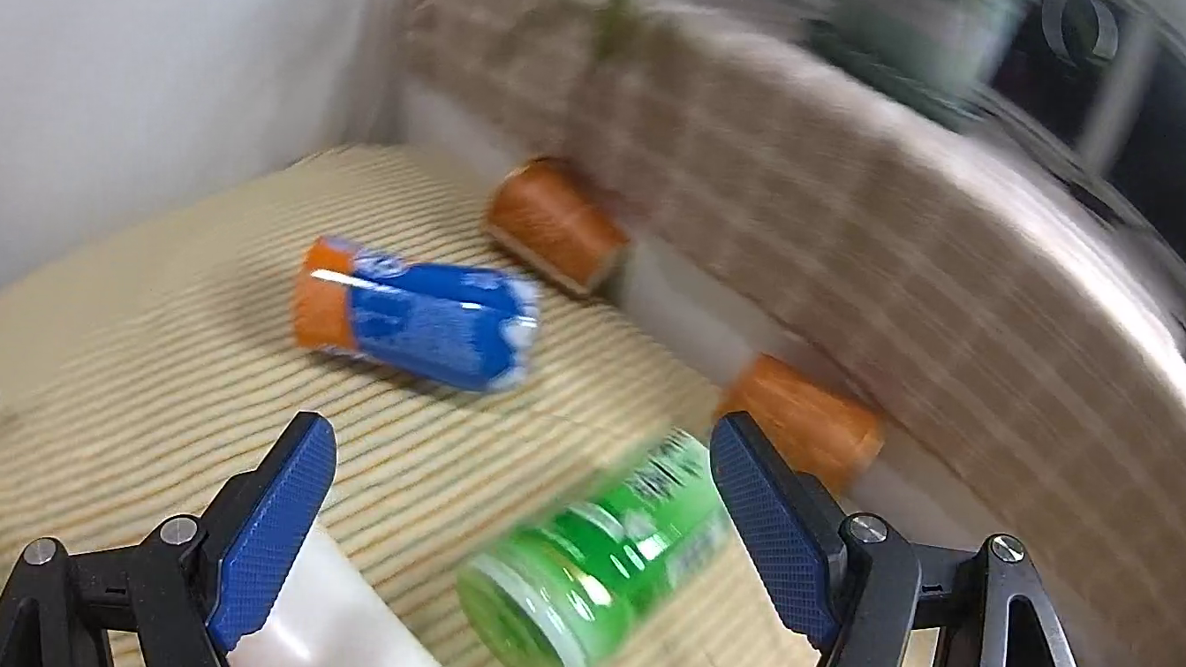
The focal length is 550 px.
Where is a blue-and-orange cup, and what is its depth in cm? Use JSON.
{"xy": [415, 315], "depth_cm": 26.4}
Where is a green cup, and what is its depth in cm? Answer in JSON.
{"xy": [605, 567], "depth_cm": 17.3}
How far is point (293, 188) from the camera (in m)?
0.419
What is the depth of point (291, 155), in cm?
49.2
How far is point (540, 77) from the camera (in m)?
0.368
